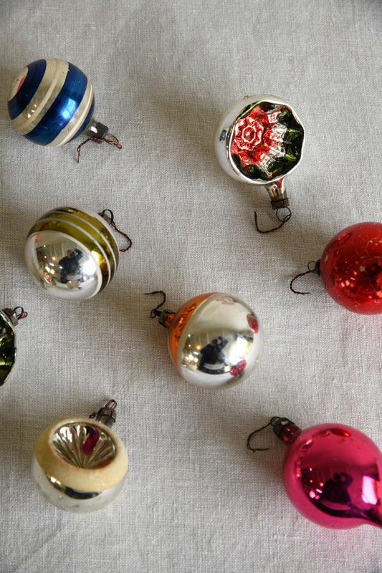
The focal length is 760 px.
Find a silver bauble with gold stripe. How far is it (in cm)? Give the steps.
Location: (72, 253)
Opposite edges: (37, 220), (104, 286)
Size in pixels = √((104 − 37)² + (286 − 220)²) = 94 px
Physical size ≈ 5.1 cm
Distance from the camera = focal length × physical size / size in pixels = 760 × 5.1 / 94 = 41.2 cm
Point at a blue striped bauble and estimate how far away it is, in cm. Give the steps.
Location: (51, 102)
Opposite edges: (35, 142), (66, 61)
Size in pixels = √((66 − 35)² + (142 − 61)²) = 87 px
Physical size ≈ 4.8 cm
Distance from the camera = focal length × physical size / size in pixels = 760 × 4.8 / 87 = 41.9 cm
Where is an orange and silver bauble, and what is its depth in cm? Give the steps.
Location: (213, 340)
Opposite edges: (158, 310), (254, 367)
Size in pixels = √((254 − 158)² + (367 − 310)²) = 112 px
Physical size ≈ 5.9 cm
Distance from the camera = focal length × physical size / size in pixels = 760 × 5.9 / 112 = 40.0 cm
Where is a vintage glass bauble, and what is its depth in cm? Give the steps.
Location: (260, 143)
Opposite edges: (247, 96), (277, 208)
Size in pixels = √((277 − 247)² + (208 − 96)²) = 116 px
Physical size ≈ 6.8 cm
Distance from the camera = focal length × physical size / size in pixels = 760 × 6.8 / 116 = 44.6 cm
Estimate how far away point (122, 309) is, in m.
0.441
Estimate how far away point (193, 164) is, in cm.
45.9
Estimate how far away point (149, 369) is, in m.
0.435
